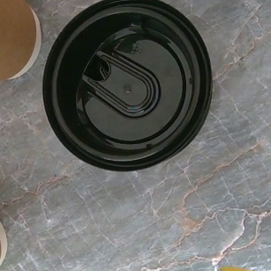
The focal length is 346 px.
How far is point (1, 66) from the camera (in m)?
0.226
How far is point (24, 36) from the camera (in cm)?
23.0
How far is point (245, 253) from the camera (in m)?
0.215
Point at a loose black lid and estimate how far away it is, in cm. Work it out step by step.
Pixel: (125, 80)
Edge pixels: (42, 83), (212, 83)
Apparent span = 212 - 42 = 170 px
Physical span ~ 8.9 cm
Distance from the camera = focal length * physical span / apparent span = 346 * 8.9 / 170 = 18.1 cm
